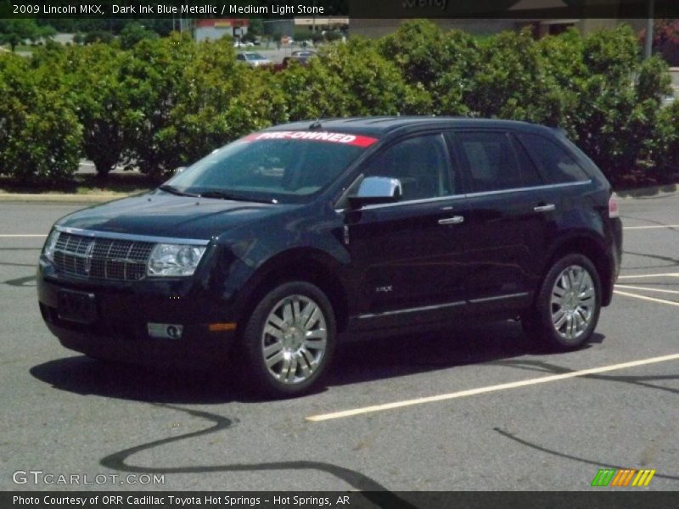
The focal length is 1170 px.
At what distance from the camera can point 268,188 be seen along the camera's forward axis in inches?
320

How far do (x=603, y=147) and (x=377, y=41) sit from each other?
5.07 meters

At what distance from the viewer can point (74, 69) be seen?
869 inches

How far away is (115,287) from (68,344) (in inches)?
27.7

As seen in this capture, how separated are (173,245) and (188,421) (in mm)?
1075

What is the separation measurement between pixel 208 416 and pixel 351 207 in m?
1.75

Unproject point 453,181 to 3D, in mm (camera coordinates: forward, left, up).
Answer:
(8594, -841, 541)

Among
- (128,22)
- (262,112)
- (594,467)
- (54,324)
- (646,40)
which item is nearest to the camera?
(594,467)

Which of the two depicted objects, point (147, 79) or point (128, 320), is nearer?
point (128, 320)

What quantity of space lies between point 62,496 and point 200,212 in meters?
2.48

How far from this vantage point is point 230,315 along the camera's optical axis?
719 centimetres

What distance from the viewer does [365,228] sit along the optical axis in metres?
7.92

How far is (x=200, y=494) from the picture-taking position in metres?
5.69

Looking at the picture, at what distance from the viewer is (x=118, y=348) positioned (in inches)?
288

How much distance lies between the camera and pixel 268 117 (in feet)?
69.7

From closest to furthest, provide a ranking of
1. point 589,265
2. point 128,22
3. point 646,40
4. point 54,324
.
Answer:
point 54,324, point 589,265, point 646,40, point 128,22

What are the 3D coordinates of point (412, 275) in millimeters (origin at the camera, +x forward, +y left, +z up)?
(8188, -509, -146)

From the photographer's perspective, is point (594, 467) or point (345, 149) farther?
point (345, 149)

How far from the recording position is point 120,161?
70.8 ft

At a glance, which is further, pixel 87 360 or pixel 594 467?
pixel 87 360

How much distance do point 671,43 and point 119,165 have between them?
171ft

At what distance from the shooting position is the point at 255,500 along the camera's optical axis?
5.62 m

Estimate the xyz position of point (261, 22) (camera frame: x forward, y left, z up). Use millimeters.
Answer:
(57531, 3828, 11443)
